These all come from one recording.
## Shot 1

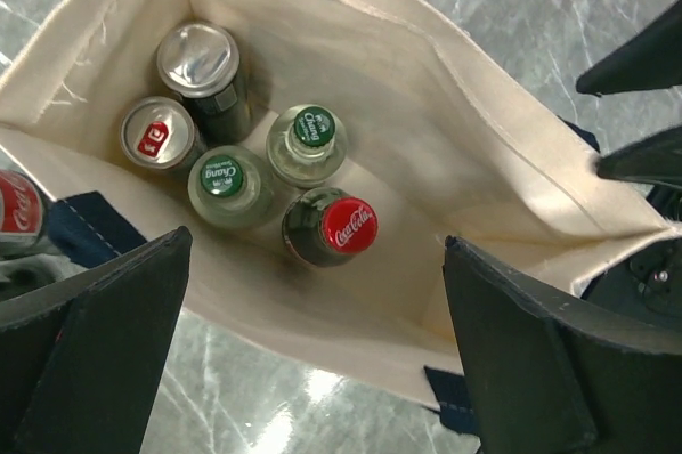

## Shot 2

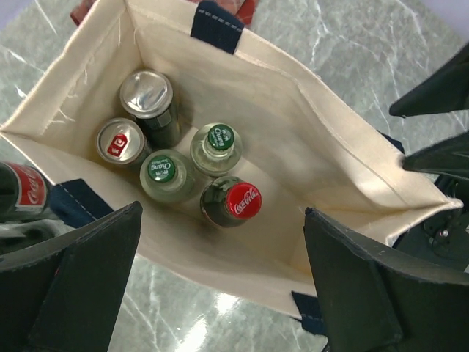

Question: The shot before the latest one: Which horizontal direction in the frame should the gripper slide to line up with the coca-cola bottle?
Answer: left

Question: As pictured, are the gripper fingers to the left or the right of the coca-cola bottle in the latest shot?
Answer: right

